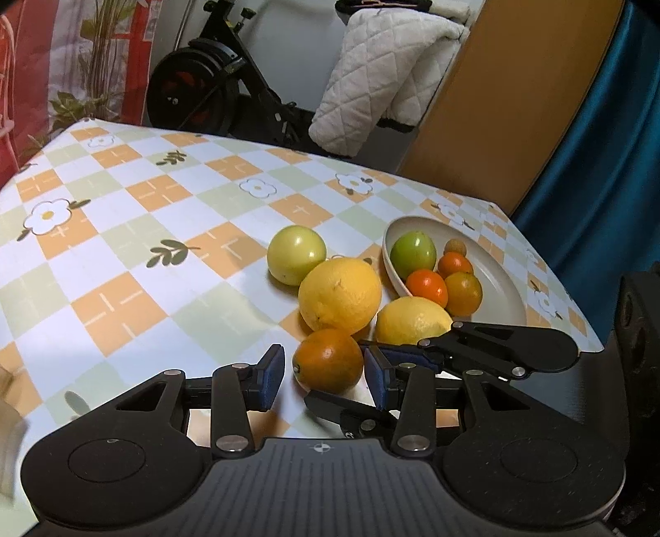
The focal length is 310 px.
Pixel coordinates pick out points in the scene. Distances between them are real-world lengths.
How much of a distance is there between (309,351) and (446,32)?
2.943ft

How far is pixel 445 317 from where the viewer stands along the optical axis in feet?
0.688

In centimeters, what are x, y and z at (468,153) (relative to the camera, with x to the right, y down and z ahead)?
(34.1, -29.5, 62.2)

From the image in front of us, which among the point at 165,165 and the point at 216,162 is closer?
the point at 165,165

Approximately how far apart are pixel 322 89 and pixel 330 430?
1.290 meters

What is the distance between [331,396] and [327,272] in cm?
7.9

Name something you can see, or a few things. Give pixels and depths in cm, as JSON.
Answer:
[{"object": "green fruit", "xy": [296, 254], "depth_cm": 22.5}, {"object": "checked tablecloth", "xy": [124, 248], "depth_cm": 21.5}]

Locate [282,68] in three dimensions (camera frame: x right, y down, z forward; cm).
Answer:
(-17.2, -90.3, 109.0)

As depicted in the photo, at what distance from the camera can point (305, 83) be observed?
111.5 cm

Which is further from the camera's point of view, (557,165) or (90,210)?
(557,165)

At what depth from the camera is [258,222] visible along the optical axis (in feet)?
0.970

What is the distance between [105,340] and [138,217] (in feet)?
0.429

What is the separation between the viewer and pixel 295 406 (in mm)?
182

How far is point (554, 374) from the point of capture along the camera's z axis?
12.2 centimetres

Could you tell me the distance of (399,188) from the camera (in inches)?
18.76

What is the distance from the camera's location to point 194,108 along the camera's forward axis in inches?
38.67

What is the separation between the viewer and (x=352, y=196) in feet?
1.303

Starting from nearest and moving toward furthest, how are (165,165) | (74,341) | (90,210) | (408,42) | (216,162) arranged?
(74,341), (90,210), (165,165), (216,162), (408,42)
